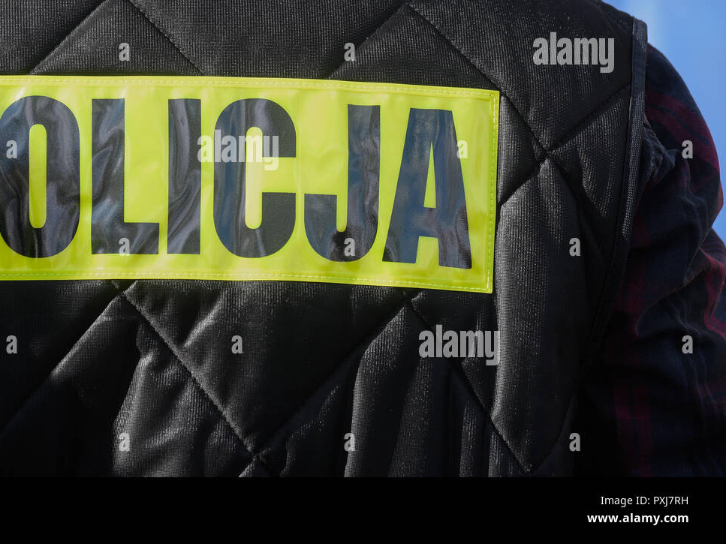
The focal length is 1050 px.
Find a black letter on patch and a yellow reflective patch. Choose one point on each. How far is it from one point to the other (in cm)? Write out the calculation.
Black letter on patch: pixel (446, 193), depth ≈ 51.7 cm
Yellow reflective patch: pixel (230, 178), depth ≈ 51.1 cm
Offset across the image ≈ 10.7 cm
Depth offset = 51.7 − 51.1 = 0.6 cm
Straight-line distance = √(offset across the image² + depth offset²) = √(10.7² + 0.6²) = 10.7 cm
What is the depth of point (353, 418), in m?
0.518
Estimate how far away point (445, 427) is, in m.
0.524
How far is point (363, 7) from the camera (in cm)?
52.5
